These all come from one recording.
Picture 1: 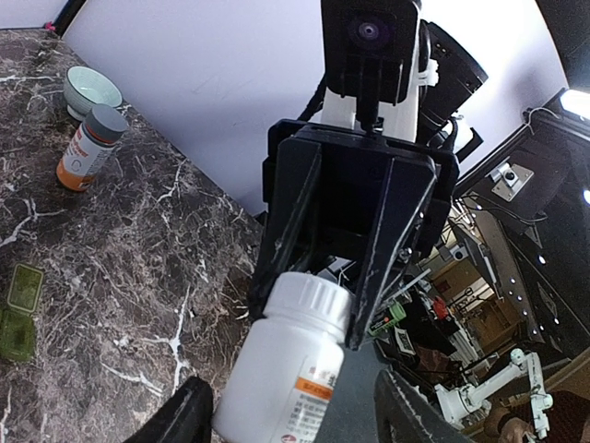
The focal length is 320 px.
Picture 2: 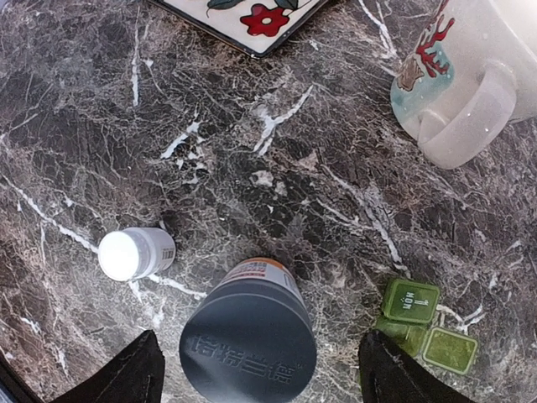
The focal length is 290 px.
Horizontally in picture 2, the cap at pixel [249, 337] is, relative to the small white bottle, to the right.
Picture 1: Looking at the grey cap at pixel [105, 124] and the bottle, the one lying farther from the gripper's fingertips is the grey cap.
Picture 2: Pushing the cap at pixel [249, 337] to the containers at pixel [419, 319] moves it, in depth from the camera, farther
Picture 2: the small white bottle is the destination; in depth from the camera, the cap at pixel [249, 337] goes farther
